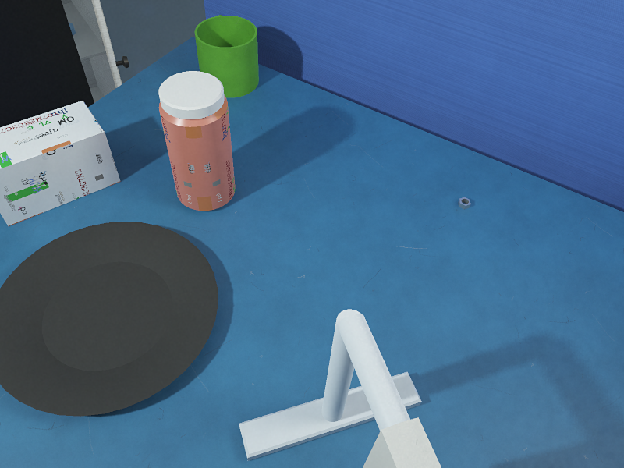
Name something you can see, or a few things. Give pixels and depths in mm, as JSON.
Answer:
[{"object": "plate", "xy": [104, 318], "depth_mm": 524}, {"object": "mug", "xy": [229, 60], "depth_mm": 715}, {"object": "jar", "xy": [198, 139], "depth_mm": 534}]

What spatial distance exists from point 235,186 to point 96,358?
256 mm

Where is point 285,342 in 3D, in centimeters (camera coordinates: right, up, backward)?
(-2.5, -10.5, -52.2)

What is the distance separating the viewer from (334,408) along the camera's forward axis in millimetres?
438

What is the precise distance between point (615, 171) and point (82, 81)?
100.2 centimetres

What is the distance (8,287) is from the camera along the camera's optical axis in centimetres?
52.8

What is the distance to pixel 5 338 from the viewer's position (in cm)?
49.6

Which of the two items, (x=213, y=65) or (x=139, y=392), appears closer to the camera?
(x=139, y=392)

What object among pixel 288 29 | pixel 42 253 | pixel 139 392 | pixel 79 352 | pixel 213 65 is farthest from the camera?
pixel 288 29

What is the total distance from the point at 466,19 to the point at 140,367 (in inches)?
21.36

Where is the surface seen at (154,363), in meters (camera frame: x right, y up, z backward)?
(-0.145, -0.118, -0.490)

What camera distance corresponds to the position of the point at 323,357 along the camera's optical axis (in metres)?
0.513

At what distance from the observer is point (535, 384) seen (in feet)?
1.659

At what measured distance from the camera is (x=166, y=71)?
2.605 ft

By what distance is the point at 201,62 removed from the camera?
734 millimetres

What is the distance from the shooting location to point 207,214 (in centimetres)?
62.0

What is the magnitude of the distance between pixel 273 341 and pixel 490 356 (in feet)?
0.695
